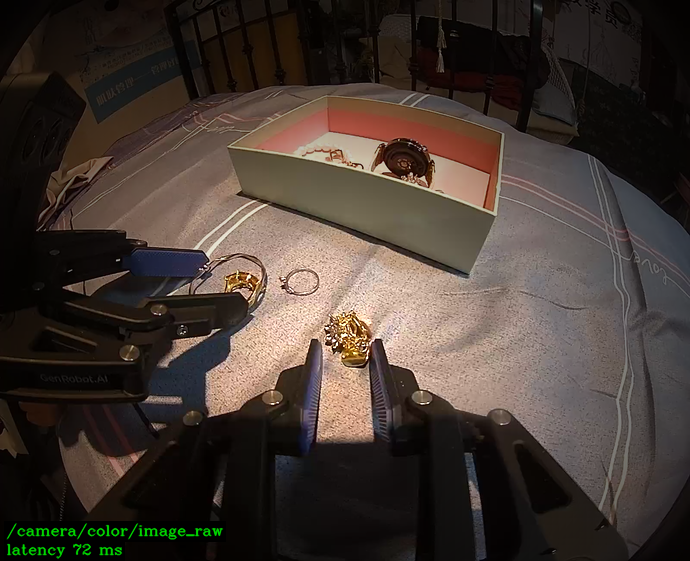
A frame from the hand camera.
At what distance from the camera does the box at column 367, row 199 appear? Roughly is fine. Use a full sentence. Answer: The camera sees the box at column 367, row 199 at a depth of 15 cm.
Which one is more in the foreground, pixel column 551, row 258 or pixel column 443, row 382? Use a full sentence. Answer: In the depth comparison of pixel column 551, row 258 and pixel column 443, row 382, the closer one is pixel column 443, row 382.
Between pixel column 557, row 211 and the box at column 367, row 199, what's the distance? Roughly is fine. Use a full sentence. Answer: As the crow flies, pixel column 557, row 211 to the box at column 367, row 199 is 19 cm.
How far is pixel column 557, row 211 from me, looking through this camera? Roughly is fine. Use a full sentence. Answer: From the lens, pixel column 557, row 211 is about 18 cm away.
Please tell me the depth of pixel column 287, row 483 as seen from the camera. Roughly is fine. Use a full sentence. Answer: The distance between the lens and pixel column 287, row 483 is 8 cm.
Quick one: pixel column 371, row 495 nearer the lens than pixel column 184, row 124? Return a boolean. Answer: true
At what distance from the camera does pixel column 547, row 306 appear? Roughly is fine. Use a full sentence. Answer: Pixel column 547, row 306 has a depth from the camera of 12 cm.
